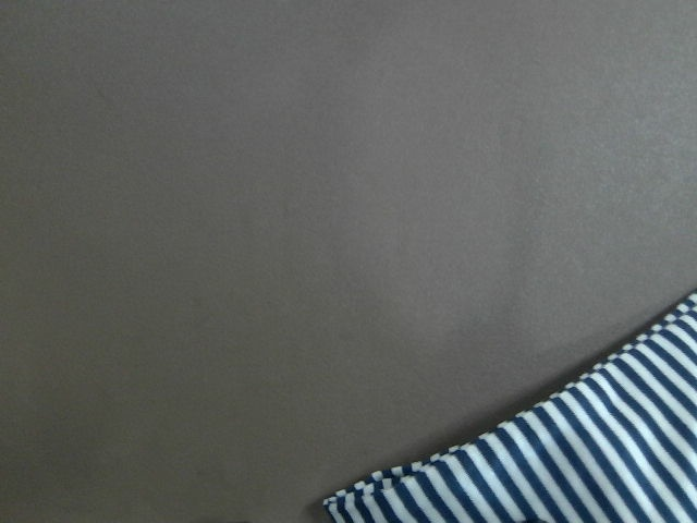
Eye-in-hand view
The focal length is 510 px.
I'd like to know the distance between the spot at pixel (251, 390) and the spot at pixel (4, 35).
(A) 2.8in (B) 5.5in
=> (B)
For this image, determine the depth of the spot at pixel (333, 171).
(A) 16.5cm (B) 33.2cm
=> (A)
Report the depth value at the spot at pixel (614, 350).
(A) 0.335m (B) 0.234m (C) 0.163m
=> (C)
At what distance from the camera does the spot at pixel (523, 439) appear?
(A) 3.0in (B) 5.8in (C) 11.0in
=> (B)
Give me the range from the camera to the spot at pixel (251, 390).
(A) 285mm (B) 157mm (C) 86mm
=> (B)
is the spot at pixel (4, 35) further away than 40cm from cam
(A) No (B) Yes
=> (A)
